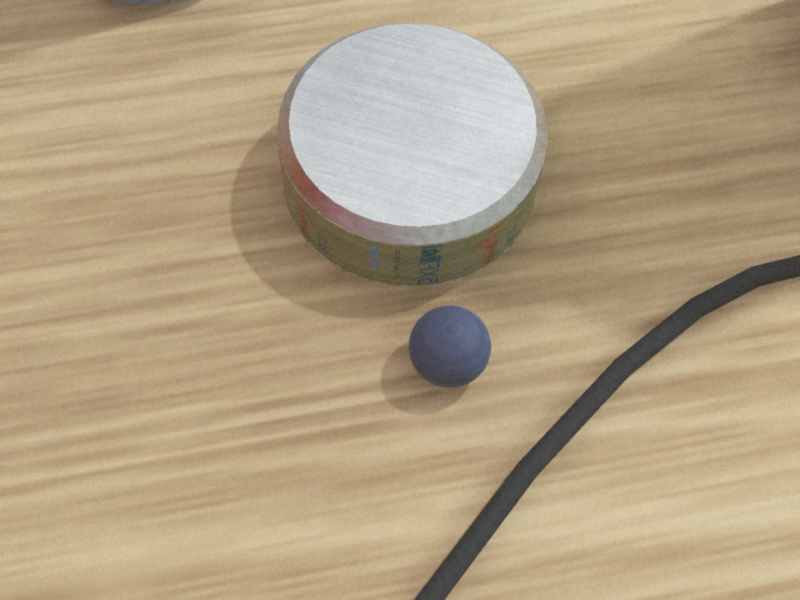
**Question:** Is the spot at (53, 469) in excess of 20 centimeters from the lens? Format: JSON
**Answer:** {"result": true}

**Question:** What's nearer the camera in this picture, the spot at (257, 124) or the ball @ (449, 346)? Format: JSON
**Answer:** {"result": "ball @ (449, 346)"}

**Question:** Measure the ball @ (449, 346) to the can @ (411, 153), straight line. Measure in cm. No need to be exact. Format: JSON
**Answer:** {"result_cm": 6}

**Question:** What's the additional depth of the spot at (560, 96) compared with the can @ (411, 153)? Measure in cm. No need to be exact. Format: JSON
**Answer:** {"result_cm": 6}

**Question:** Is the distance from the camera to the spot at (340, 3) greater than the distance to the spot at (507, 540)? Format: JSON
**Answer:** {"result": true}

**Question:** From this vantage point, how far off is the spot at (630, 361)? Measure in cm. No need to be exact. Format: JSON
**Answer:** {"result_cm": 34}

